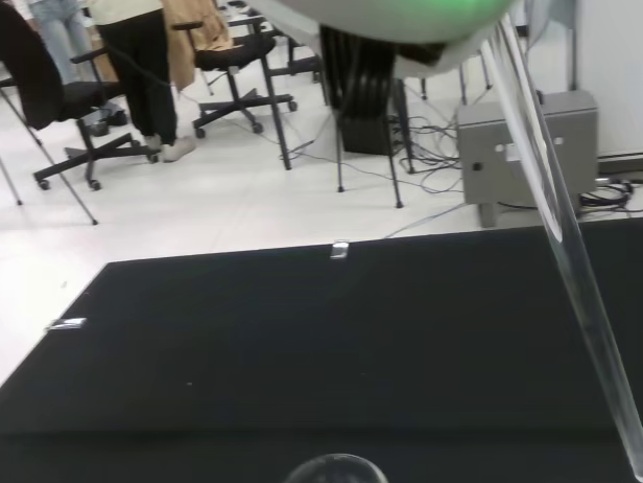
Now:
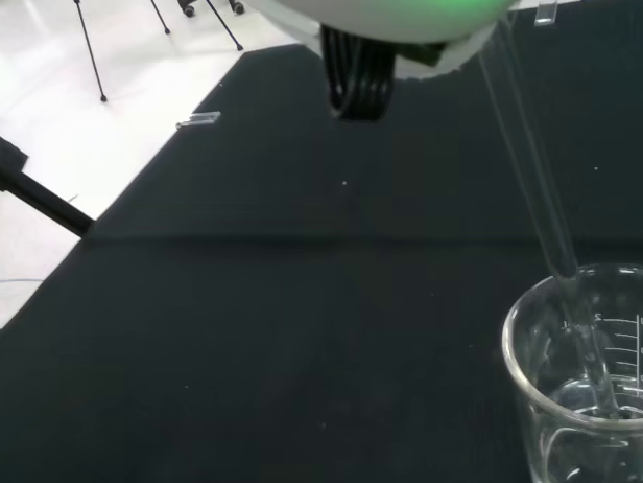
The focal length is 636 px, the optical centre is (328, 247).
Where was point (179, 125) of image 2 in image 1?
[47, 329]
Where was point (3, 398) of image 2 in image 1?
out of view
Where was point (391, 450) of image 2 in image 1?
out of view
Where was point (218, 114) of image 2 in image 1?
[85, 320]
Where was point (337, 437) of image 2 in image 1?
out of view
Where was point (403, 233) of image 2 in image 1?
[233, 424]
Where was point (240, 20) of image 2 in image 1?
[98, 196]
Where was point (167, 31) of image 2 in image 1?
[19, 203]
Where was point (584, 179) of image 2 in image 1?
[356, 380]
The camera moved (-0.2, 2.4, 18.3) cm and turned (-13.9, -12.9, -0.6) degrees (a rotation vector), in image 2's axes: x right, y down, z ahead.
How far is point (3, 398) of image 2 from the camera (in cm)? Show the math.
Match in image 1: out of view, so can't triangulate
Depth ≈ 42.3 cm
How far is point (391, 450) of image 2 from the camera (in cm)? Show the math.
Match in image 1: out of view, so can't triangulate
Depth ≈ 31.0 cm
